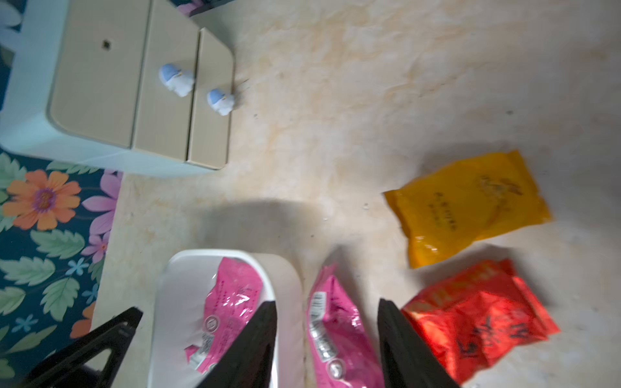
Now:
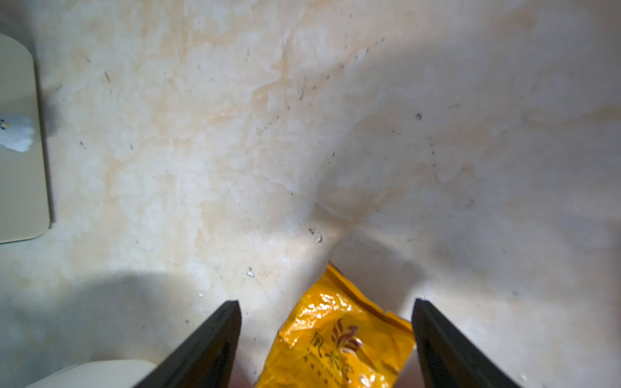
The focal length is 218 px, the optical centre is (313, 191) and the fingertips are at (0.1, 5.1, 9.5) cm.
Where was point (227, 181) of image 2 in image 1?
[357, 146]
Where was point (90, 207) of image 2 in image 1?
[254, 155]
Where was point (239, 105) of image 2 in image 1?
[374, 98]
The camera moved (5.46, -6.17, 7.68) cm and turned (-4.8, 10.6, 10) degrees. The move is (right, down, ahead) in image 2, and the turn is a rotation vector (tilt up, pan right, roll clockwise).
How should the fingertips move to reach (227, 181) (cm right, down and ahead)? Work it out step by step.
Match in image 1: (357, 146)
Lens distortion: small
Corrected for the turn = (357, 146) rotated by (4.8, -10.6, -10) degrees = (307, 124)
Parallax in x = 307 - 227 = 80 px
Pixels from centre = 307 - 313 = -6 px
Depth = (focal length · move right - pixels from centre · move ahead) / parallax = (218 · 5.46 - (-6) · 7.68) / 80 = (1190.28 - (-46.08)) / 80 = 1236.36 / 80 = 15.5 cm
Right of the camera = (x - centre x) · depth / focal length = (227 - 313) · 15.5 / 218 = -6.1 cm
Down from the camera = (y - centre y) · depth / focal length = (181 - 191) · 15.5 / 218 = -0.7 cm
Offset = (right, down, depth) - fingertips = (-6.1, -0.7, 15.5) - (0.1, 5.1, 9.5) = (-6.2, -5.8, 6.0) cm
Between the fingers? no
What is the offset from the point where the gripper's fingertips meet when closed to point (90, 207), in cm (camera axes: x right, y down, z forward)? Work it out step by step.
Match in image 1: (254, 155)
Lens distortion: small
Corrected for the turn = (254, 155) rotated by (4.8, -10.6, -10) degrees = (199, 148)
Parallax in x = 199 - 90 = 109 px
Pixels from centre = 199 - 313 = -114 px
Depth = (focal length · move right - pixels from centre · move ahead) / parallax = (218 · 5.46 - (-114) · 7.68) / 109 = (1190.28 - (-875.52)) / 109 = 2065.8 / 109 = 19.0 cm
Right of the camera ≈ -19.6 cm
Down from the camera ≈ 1.3 cm
Offset = (right, down, depth) - fingertips = (-19.6, 1.3, 19.0) - (0.1, 5.1, 9.5) = (-19.7, -3.8, 9.5) cm
Between the fingers? no
